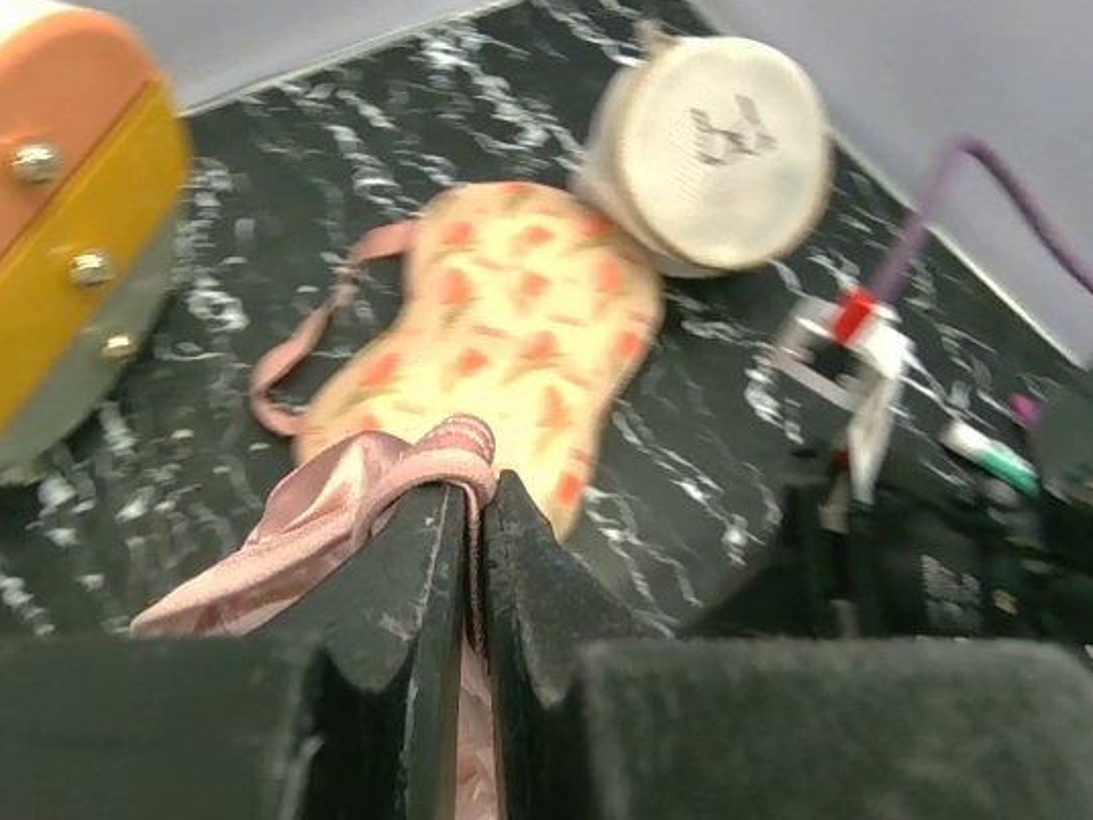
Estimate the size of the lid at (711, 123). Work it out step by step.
Physical span: about 15.5 cm
Endpoints: (679, 42), (766, 260)
Apparent span = sqrt((766 - 679)^2 + (260 - 42)^2) = 235 px
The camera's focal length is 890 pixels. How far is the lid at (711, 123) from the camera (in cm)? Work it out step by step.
Depth = focal length * physical span / apparent span = 890 * 15.5 / 235 = 58.7 cm
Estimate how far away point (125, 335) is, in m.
0.528
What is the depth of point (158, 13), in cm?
64.6
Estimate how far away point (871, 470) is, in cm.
34.1
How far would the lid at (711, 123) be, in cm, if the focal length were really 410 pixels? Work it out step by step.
Depth = focal length * physical span / apparent span = 410 * 15.5 / 235 = 27.0 cm
